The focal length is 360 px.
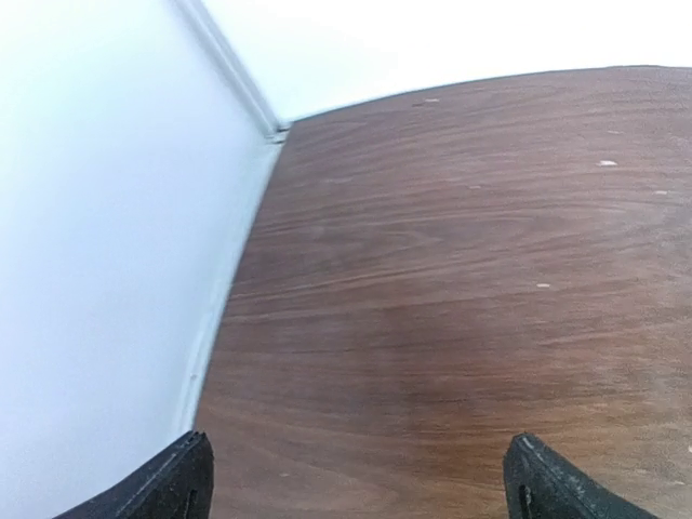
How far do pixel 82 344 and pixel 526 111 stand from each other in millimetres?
473

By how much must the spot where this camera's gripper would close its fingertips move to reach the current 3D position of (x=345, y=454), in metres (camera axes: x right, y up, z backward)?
(-0.008, -0.066, -0.123)

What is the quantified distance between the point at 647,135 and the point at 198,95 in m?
0.507

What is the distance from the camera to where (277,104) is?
1.642ft

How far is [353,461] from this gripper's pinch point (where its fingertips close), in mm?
137

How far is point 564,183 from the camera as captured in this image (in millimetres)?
264

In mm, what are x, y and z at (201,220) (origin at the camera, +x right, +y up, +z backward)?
(-179, 58, -395)

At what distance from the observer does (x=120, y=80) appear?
28.5 centimetres

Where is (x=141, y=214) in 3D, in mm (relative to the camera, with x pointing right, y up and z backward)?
(-212, 55, -315)

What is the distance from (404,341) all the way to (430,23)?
1.228 ft

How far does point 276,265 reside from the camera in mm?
333

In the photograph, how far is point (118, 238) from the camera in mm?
288

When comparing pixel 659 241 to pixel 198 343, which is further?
pixel 198 343

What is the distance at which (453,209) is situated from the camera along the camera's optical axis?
0.292 meters

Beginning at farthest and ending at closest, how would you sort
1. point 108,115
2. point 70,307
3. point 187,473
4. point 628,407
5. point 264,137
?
point 264,137 > point 108,115 > point 70,307 > point 628,407 > point 187,473

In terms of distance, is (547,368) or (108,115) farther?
(108,115)

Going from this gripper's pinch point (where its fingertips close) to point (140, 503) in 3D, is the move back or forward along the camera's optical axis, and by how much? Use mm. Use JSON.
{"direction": "back", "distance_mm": 37}

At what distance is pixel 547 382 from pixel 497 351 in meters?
0.038

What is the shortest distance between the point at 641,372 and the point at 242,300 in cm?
32.2

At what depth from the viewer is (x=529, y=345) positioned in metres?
0.211

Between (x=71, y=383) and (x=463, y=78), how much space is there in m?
0.526

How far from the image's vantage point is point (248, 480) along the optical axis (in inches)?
8.89

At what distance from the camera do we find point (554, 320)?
212mm

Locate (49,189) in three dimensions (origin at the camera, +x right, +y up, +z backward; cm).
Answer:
(-25.1, 6.6, -22.1)

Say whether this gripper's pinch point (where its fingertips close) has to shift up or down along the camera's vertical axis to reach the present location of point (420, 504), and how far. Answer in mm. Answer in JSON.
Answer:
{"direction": "down", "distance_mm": 85}

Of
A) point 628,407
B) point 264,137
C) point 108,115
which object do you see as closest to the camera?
point 628,407

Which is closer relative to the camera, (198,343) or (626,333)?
(626,333)
